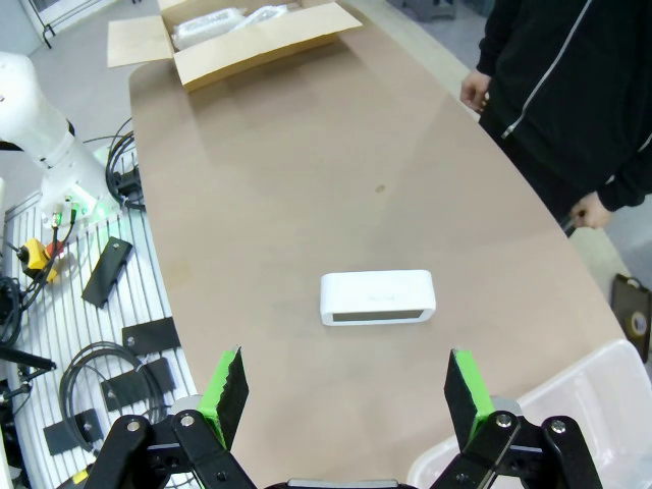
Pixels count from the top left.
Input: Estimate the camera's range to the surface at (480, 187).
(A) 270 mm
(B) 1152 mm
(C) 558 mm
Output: C
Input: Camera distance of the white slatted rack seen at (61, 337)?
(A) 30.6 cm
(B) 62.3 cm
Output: B
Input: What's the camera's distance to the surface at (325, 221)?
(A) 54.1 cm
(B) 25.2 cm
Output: A
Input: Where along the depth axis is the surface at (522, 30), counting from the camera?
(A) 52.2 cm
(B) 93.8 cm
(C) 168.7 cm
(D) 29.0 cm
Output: A
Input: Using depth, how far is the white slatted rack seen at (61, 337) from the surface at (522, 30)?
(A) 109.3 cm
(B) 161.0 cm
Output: A
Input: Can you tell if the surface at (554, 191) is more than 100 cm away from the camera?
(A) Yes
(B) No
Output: B
